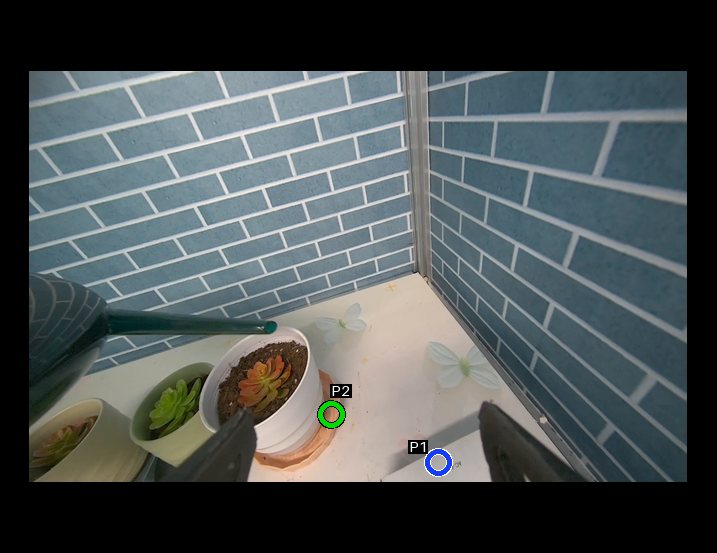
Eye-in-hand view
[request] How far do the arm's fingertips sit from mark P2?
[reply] The fingertips are 272 mm from mark P2.
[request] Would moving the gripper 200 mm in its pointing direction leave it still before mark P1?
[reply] no
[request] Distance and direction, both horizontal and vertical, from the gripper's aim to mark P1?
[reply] Adjust 79 mm to the right and 174 mm down.
